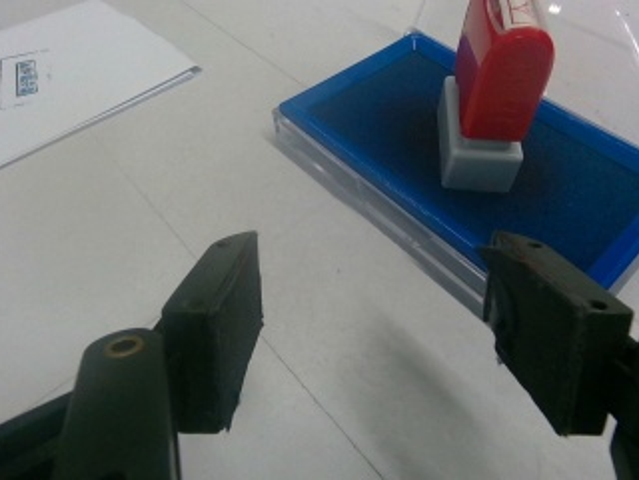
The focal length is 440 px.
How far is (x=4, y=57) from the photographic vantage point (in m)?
0.231

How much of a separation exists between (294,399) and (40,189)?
134mm

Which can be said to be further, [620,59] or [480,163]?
[620,59]

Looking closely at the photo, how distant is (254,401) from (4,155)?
0.154m

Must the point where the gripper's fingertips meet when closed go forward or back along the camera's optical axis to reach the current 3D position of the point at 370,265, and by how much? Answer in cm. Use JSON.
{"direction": "forward", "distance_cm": 4.1}

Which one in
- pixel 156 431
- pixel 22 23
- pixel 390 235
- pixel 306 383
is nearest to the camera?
pixel 156 431

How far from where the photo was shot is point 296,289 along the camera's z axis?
0.486ft

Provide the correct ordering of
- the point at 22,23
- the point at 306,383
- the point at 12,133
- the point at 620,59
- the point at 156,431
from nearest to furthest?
1. the point at 156,431
2. the point at 306,383
3. the point at 12,133
4. the point at 620,59
5. the point at 22,23

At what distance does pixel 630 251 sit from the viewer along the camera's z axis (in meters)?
0.134

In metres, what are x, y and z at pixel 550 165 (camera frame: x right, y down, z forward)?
(0.085, -0.028, 0.156)

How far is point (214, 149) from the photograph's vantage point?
7.39 inches

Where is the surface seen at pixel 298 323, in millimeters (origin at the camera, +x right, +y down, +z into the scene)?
(-7, 27, 141)

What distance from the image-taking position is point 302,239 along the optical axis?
0.524 feet

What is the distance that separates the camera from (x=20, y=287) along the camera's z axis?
0.152 meters

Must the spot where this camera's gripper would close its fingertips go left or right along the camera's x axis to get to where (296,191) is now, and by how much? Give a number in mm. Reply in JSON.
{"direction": "left", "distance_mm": 22}

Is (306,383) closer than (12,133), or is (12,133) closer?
(306,383)

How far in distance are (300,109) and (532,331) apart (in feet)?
0.423

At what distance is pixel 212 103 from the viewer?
0.674 feet

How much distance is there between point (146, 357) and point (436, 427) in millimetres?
89

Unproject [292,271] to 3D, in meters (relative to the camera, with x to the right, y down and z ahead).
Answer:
(-0.009, 0.011, 0.152)

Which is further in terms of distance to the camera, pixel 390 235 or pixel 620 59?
pixel 620 59

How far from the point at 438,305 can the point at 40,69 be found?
22.5 centimetres

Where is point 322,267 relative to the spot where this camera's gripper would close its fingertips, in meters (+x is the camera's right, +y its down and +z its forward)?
(-0.012, 0.003, 0.041)

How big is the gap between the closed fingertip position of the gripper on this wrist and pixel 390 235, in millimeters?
49

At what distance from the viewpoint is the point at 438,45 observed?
196 millimetres

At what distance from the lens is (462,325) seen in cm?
13.9

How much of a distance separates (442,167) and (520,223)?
3.3 cm
